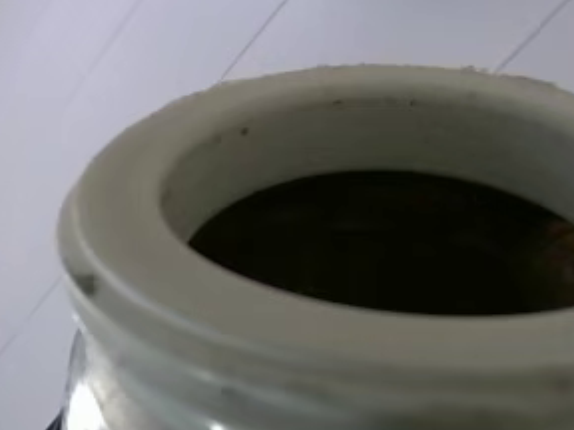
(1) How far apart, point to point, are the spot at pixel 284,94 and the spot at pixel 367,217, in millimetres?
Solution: 14 millimetres
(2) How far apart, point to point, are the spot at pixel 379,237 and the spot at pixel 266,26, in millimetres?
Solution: 941 millimetres
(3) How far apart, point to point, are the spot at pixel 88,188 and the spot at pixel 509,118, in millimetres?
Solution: 34 millimetres
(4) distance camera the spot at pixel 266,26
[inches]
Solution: 38.8 inches
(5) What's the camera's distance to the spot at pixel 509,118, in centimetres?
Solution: 6.6 centimetres
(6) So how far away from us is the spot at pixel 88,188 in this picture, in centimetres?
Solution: 6.1 centimetres
